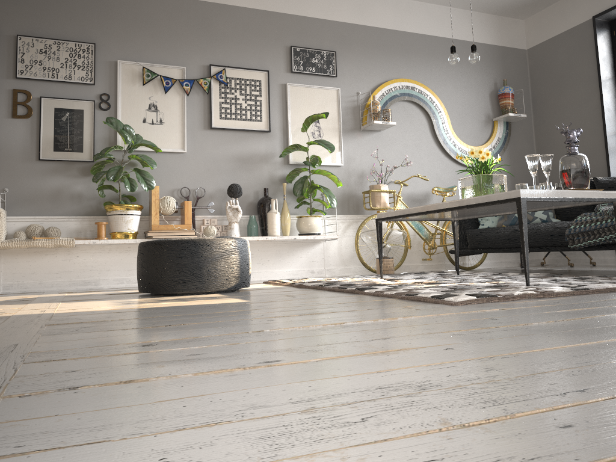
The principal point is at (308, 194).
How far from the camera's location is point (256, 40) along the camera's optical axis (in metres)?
5.17

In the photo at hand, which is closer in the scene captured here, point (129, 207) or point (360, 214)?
point (129, 207)

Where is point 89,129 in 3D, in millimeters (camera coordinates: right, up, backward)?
(-1833, 550, -4462)

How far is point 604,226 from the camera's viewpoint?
3.58 meters

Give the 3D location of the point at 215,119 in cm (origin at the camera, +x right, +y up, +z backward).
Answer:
(-85, 69, -489)

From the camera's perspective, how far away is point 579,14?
5830mm

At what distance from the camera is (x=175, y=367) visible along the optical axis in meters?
1.05

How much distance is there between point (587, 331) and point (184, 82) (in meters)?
4.13

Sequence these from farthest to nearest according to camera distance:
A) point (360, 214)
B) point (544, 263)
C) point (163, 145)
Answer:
1. point (544, 263)
2. point (360, 214)
3. point (163, 145)

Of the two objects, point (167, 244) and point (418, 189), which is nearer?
point (167, 244)

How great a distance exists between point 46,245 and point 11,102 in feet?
3.97

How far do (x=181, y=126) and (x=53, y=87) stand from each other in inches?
42.4

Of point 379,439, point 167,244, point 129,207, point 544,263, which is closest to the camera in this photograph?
point 379,439

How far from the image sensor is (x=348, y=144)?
17.8 feet

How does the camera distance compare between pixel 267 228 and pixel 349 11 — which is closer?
pixel 267 228

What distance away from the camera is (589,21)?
5.71 m

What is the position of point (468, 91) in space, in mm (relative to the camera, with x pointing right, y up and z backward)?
(1844, 1179, -6099)

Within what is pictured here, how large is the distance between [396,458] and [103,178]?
418 cm

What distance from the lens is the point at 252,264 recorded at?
4.88 m

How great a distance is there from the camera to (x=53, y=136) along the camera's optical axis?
435 centimetres

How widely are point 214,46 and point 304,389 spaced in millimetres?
4558

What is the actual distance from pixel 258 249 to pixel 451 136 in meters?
2.53

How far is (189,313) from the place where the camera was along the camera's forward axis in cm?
213
